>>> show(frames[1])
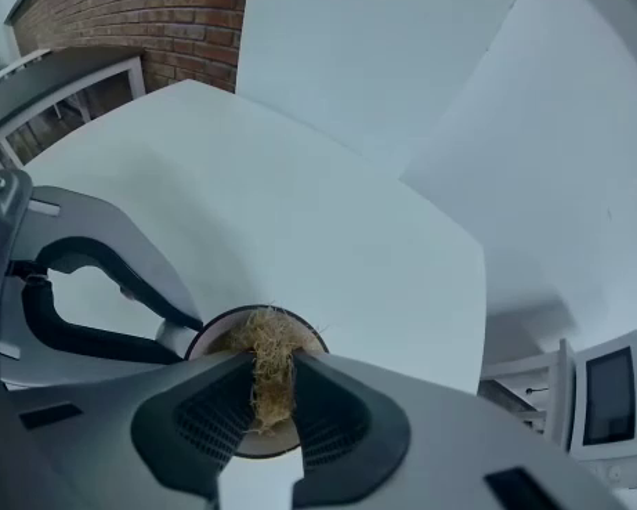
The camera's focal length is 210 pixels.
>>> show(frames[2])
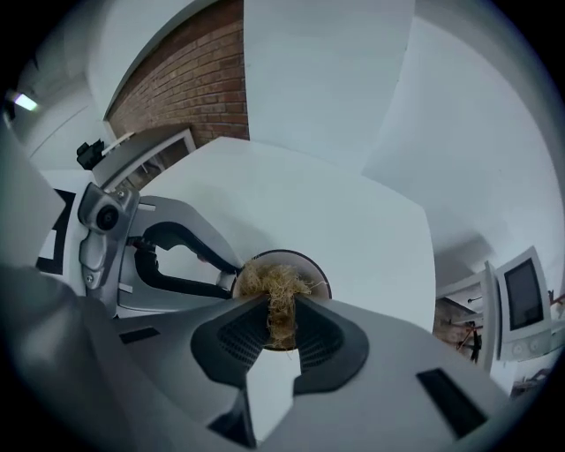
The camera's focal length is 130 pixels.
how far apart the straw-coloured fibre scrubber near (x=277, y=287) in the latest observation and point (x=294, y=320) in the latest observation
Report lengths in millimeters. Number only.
33
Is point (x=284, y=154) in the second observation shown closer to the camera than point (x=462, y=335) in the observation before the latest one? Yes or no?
No
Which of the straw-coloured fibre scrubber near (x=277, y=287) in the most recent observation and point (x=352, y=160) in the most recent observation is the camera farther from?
point (x=352, y=160) in the most recent observation
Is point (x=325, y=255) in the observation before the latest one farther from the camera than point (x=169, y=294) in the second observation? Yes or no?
Yes
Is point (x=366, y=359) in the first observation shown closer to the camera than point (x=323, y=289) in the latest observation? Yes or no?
No
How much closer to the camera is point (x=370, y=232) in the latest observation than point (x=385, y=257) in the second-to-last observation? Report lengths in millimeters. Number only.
45
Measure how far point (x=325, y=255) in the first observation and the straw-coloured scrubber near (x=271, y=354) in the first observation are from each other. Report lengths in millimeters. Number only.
163
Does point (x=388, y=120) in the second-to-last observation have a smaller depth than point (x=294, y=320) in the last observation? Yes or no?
No
